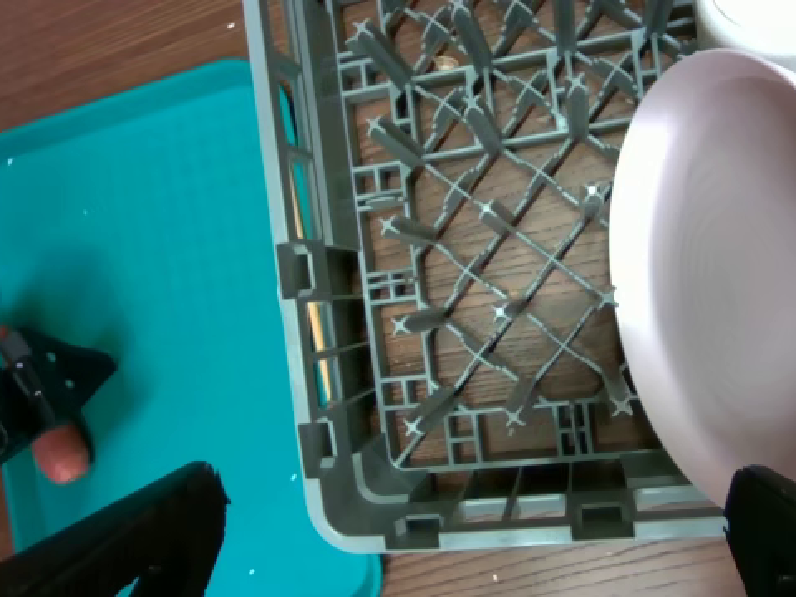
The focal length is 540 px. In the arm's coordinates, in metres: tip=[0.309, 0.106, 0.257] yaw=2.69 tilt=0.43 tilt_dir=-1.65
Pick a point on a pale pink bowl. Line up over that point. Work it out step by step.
Pale pink bowl: at (762, 247)
Where the gripper would land: (543, 340)
Error right in the image: about 0.093 m
Error up in the image: about 0.052 m
Image right, in the arm's axes = (cos(yaw), sin(yaw)) = (cos(2.69), sin(2.69)) = (-0.900, 0.436)
Image up, in the arm's axes = (-sin(yaw), cos(yaw)) = (-0.436, -0.900)
Move = error right * image right + error up * image up = 0.093 * (-0.900, 0.436) + 0.052 * (-0.436, -0.900) = (-0.106, -0.006) m
Goal = tip + move = (0.309, 0.106) + (-0.106, -0.006) = (0.203, 0.100) m
Length of the move = sqrt((-0.106)^2 + (-0.006)^2) = 0.106 m
Lined up to begin with (within 0.02 m)? 0.106 >= 0.02, so no
